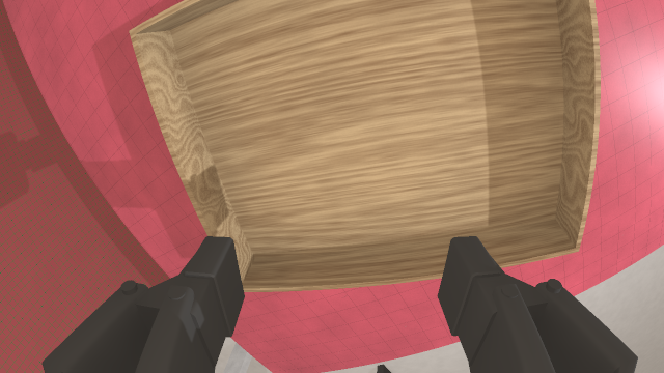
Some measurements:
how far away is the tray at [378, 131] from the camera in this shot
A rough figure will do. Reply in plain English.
It's roughly 15 centimetres from the lens.
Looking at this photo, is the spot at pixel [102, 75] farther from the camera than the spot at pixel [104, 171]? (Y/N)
N
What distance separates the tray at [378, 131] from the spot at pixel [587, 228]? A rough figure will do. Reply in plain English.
Approximately 16 centimetres.
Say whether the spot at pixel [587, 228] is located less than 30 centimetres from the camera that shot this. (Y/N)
Y
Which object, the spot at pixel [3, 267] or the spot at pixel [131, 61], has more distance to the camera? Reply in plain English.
The farther one is the spot at pixel [3, 267].
